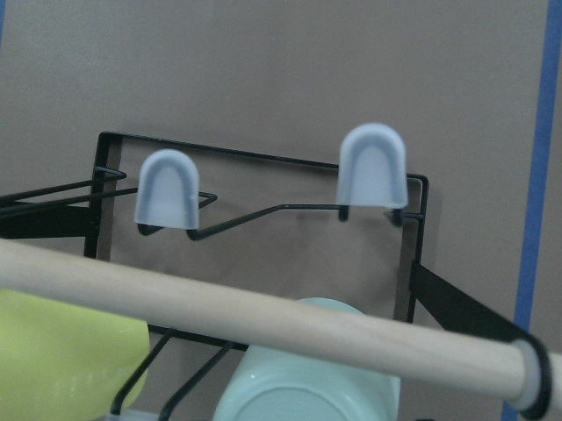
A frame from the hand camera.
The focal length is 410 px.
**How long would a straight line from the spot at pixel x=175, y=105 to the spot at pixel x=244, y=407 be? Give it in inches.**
9 inches.

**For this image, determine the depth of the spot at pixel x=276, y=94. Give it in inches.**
11 inches.

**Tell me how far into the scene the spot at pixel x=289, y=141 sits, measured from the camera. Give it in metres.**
0.29 metres.

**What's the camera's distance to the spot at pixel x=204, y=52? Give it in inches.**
12 inches.

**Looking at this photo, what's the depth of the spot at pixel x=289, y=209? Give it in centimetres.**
28 centimetres.

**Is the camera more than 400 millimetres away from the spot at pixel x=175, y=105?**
No.

